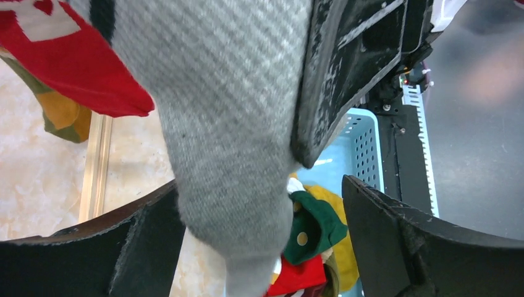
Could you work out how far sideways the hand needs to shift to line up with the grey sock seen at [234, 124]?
Estimate: 0.8 cm to the left.
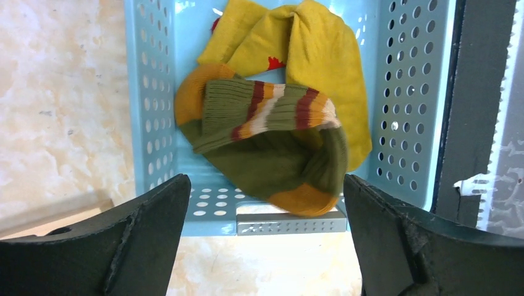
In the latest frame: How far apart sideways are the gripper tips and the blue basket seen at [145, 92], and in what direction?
That's 8.0 cm to the left.
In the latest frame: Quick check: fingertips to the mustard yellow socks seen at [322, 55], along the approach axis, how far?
12.5 cm along the approach axis.
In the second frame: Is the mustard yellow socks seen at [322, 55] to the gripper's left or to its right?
Right for the mustard yellow socks seen at [322, 55].
